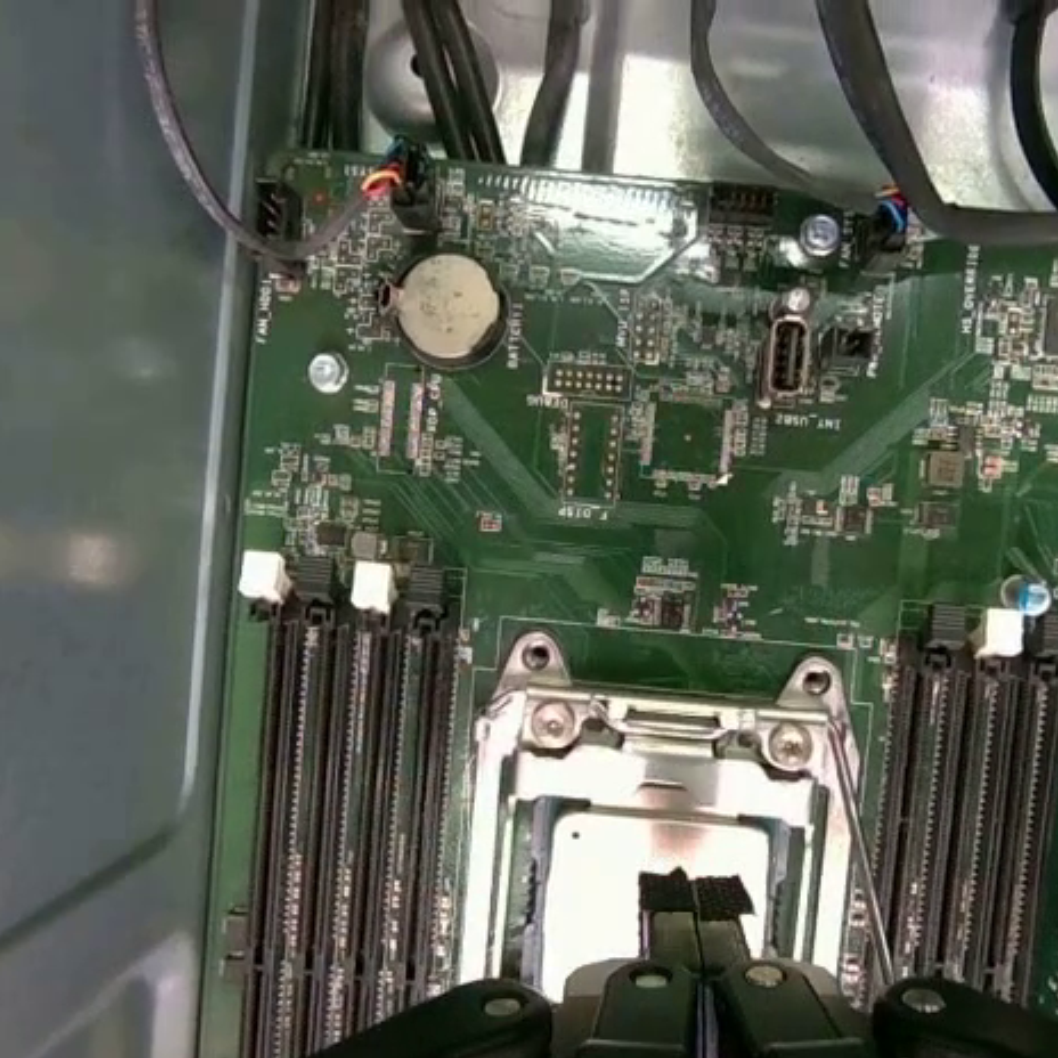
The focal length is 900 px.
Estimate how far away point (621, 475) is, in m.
0.179
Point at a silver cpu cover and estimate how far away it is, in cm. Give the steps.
Location: (607, 787)
Opposite edges: (473, 809), (848, 838)
Apparent size = √((848 − 473)² + (838 − 809)²) = 376 px
Physical size ≈ 7.5 cm
Distance = focal length × physical size / apparent size = 900 × 7.5 / 376 = 18.0 cm
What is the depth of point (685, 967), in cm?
12.0
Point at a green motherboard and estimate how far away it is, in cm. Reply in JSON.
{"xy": [735, 445], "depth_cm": 17.9}
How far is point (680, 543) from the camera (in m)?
0.179
